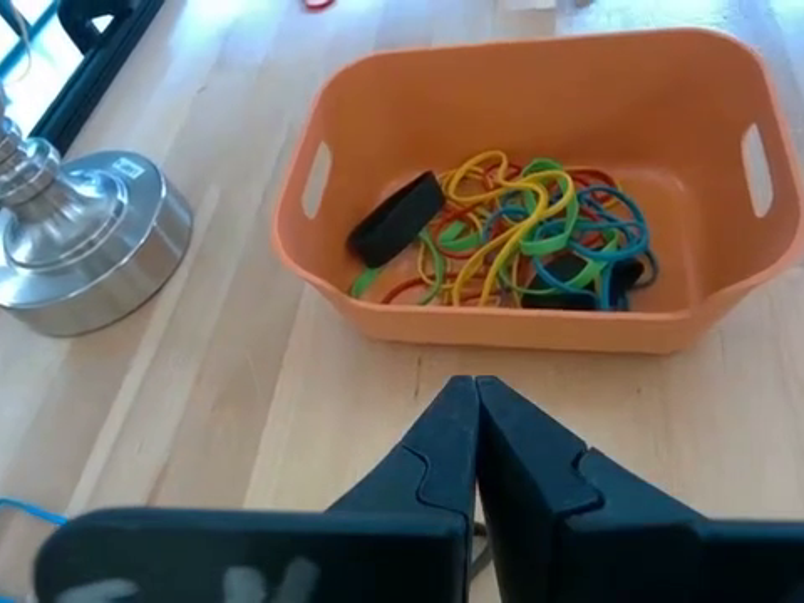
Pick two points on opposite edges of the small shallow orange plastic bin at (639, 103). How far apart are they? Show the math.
Physical size ≈ 20.1 cm
Opposite edges: (277, 215), (800, 183)
Apparent size = √((800 - 277)² + (215 - 183)²) = 524 px
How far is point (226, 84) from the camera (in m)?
0.438
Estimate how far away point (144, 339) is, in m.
0.312
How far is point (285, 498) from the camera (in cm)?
24.7
